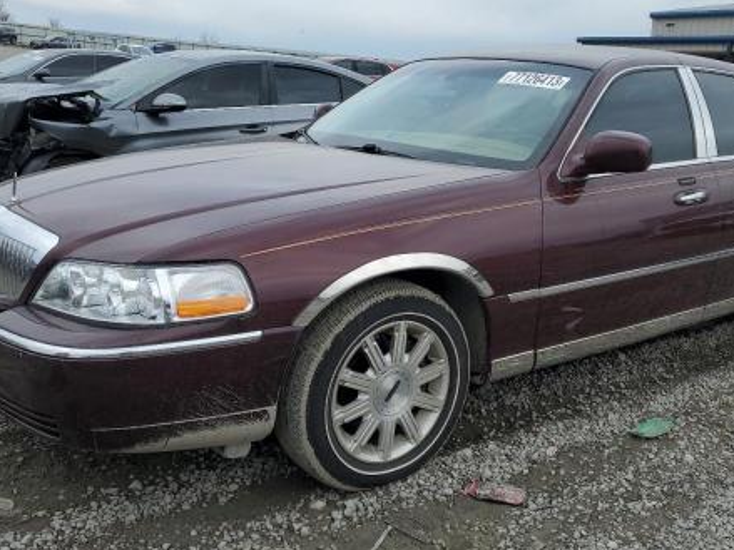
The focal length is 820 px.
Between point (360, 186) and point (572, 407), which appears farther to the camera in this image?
point (572, 407)

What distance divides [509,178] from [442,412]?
96cm

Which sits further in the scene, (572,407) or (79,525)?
(572,407)

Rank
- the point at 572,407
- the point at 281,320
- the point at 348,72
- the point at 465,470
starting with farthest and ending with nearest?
the point at 348,72 > the point at 572,407 > the point at 465,470 > the point at 281,320

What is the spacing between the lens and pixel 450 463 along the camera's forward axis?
3.30 meters

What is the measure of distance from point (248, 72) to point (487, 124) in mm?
4038

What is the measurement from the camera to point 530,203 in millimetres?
3244

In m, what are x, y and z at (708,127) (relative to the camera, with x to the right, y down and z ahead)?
(1.73, -0.75, 4.07)

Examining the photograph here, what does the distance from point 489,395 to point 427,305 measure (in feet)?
3.68

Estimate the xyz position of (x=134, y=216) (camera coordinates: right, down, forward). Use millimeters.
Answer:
(-777, -197, 2825)

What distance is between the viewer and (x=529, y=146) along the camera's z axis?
3.45m

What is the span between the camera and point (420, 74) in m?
4.32

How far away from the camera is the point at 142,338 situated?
253 centimetres

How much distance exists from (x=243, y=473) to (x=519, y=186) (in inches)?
61.0

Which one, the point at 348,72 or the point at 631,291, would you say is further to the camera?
the point at 348,72

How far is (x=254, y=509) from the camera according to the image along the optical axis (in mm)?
2976

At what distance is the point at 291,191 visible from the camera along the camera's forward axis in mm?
3035

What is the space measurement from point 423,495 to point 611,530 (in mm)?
687

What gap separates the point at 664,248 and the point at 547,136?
0.82 meters

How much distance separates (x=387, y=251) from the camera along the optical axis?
113 inches

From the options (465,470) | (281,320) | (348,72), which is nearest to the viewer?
(281,320)

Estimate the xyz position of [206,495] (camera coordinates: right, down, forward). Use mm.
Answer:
(-582, 804, 3062)

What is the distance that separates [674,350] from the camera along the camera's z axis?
4.66 meters
